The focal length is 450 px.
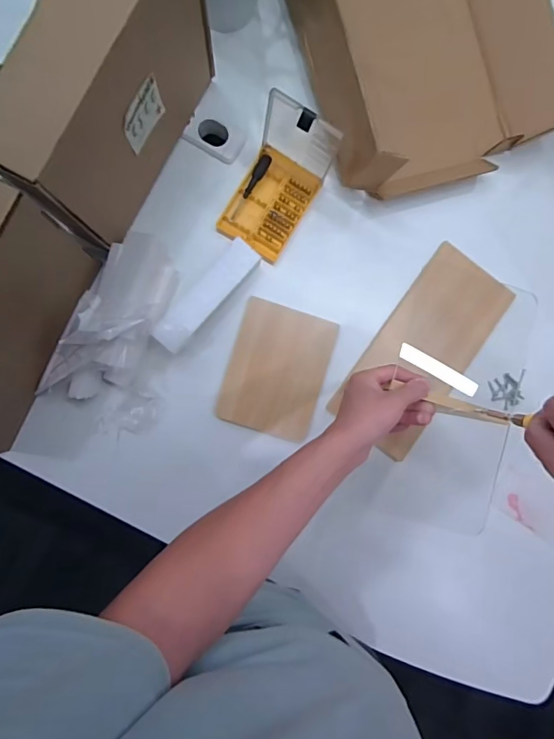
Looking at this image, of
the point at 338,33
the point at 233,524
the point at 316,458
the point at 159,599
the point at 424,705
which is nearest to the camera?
the point at 159,599

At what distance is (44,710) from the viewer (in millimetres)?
243

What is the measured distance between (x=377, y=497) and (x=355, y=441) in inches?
12.96

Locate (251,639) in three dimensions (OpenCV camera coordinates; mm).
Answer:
(-23, 247, 409)

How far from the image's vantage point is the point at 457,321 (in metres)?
0.746

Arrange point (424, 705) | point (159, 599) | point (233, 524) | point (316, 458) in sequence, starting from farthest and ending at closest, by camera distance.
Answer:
point (424, 705)
point (316, 458)
point (233, 524)
point (159, 599)

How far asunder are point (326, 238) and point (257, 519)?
50.2 centimetres

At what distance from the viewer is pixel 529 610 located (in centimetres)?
75.5

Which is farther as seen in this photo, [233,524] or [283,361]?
[283,361]

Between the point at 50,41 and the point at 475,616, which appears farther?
the point at 475,616

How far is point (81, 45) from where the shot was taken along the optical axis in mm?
424

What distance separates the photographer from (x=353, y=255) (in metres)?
0.751

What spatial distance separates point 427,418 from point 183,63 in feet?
1.804

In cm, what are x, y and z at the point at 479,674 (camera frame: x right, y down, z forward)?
(33.4, 50.4, 73.8)

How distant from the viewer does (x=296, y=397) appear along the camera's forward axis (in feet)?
2.342

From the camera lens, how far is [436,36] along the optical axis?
733 mm

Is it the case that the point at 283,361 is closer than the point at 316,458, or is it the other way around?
the point at 316,458

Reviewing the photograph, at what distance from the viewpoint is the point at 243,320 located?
2.359ft

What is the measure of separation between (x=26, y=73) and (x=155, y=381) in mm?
415

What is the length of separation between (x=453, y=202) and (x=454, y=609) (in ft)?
2.239

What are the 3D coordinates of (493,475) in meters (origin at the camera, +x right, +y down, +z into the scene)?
(0.364, 0.178, 0.751)

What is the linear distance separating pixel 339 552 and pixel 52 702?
560 mm

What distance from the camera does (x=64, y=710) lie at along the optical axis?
245 mm
